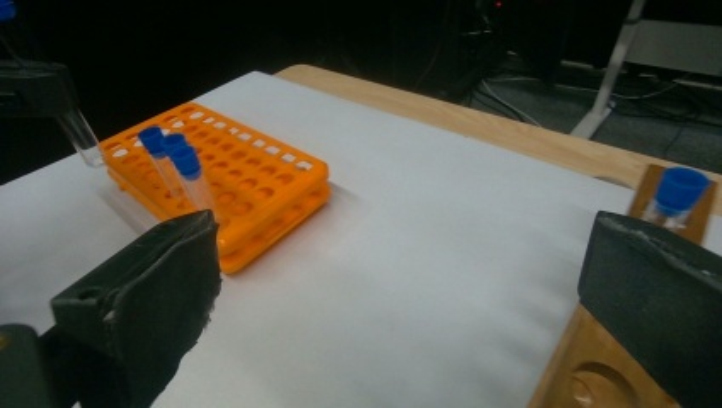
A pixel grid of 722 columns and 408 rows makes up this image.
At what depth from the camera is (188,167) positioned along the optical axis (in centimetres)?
23.9

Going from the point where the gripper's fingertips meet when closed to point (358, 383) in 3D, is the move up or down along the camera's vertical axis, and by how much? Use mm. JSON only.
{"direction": "down", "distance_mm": 107}

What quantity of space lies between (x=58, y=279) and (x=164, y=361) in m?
0.342

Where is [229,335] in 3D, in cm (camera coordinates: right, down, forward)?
(-9.4, 9.6, 26.5)

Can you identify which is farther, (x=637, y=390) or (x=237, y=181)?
(x=237, y=181)

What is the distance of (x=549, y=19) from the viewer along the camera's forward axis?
1517 mm

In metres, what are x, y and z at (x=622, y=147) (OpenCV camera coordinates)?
(0.993, -0.214, 1.392)

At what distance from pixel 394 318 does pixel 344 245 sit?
82mm

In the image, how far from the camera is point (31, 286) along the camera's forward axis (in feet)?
1.040

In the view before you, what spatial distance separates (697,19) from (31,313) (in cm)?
193.0

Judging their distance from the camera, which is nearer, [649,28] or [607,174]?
[607,174]

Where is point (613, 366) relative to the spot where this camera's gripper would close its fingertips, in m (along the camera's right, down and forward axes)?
(0.091, 0.058, 0.032)

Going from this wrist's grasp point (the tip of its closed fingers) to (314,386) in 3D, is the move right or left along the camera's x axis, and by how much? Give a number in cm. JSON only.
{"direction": "left", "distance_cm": 3.8}

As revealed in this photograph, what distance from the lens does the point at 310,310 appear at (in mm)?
275

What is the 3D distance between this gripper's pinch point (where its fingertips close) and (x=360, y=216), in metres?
0.233

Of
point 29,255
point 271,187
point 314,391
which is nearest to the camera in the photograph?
point 314,391

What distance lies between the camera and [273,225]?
0.313 meters

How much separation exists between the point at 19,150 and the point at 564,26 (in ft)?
5.666

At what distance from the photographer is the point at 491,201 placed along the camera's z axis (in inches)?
13.55

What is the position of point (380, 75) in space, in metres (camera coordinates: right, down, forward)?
(0.090, -0.568, 1.642)

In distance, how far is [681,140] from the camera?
1392 mm

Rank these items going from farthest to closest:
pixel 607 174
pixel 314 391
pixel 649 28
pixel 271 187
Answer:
pixel 649 28, pixel 607 174, pixel 271 187, pixel 314 391

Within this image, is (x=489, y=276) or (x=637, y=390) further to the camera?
(x=489, y=276)

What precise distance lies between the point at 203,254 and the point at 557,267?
27.9cm

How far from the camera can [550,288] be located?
10.67 inches

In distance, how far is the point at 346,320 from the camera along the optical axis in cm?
26.6

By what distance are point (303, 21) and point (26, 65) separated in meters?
1.504
